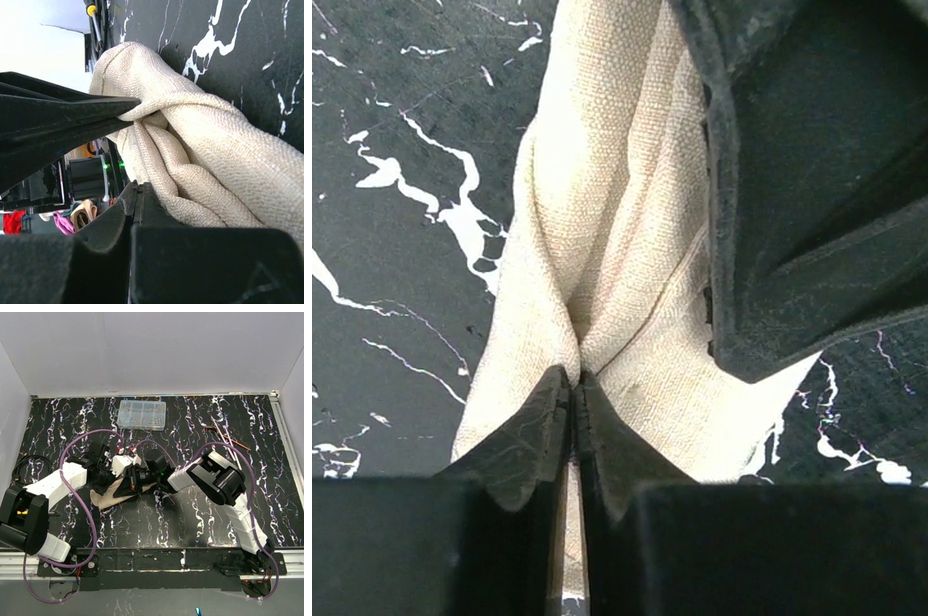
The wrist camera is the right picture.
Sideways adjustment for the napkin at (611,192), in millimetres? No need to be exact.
Right by 10 millimetres.

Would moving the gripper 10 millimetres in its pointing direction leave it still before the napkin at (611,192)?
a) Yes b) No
a)

